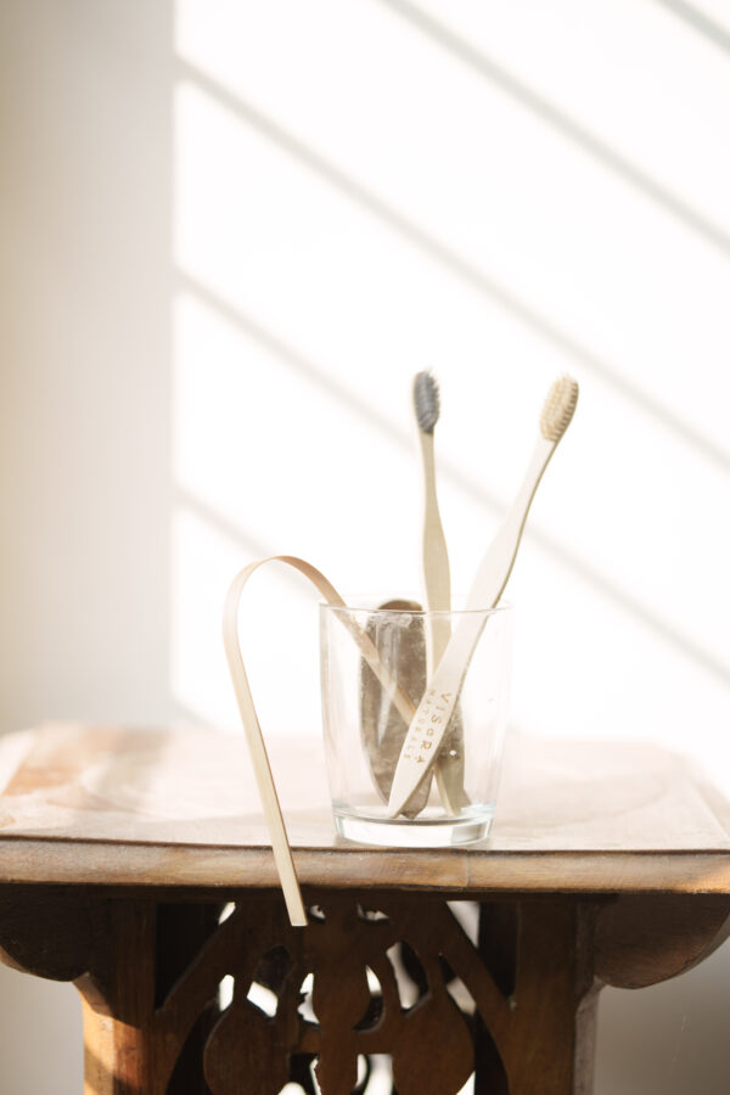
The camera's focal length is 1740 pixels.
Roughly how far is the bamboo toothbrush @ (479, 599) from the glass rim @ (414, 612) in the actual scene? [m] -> 0.027 metres
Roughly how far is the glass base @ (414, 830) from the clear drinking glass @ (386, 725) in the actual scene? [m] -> 0.043 metres
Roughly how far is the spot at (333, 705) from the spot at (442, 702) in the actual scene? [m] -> 0.052 metres
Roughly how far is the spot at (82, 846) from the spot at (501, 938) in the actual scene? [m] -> 0.267 metres
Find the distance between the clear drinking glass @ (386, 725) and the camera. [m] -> 0.692 metres
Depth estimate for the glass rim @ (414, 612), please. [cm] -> 68.4 centimetres
